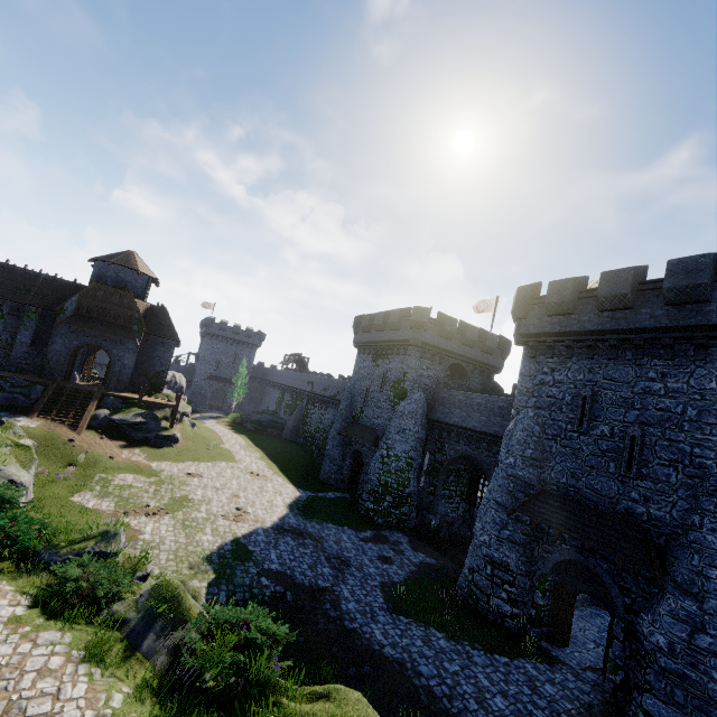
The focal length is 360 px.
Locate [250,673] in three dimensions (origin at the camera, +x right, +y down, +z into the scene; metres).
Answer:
(-2.41, 7.03, 8.00)

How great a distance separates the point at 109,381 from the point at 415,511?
29044 millimetres

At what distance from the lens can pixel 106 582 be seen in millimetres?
9570

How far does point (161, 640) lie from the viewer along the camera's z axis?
341 inches

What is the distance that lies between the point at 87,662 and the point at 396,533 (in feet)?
68.7

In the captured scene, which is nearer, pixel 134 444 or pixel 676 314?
pixel 676 314

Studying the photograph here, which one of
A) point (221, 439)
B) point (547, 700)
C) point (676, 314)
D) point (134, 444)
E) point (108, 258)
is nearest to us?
point (547, 700)

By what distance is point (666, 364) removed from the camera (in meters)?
14.5

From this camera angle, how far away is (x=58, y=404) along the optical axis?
27047mm

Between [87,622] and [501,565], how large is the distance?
16.5 m

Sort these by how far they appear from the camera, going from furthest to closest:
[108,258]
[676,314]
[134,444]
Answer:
1. [108,258]
2. [134,444]
3. [676,314]

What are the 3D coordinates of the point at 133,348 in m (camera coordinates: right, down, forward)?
(-20.87, -0.88, 33.31)

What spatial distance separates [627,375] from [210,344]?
221 feet

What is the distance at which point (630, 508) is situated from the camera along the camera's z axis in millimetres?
14367

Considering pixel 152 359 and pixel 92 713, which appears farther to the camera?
pixel 152 359

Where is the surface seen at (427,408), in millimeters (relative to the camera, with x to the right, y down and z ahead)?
(5781, 4183, 30078)

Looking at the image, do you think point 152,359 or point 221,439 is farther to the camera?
point 221,439

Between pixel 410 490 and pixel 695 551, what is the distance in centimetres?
1746

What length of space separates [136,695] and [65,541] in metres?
6.07

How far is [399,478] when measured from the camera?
27.2 m

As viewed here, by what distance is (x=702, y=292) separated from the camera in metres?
13.3

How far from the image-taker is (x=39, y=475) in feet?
66.5

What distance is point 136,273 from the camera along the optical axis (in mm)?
36281
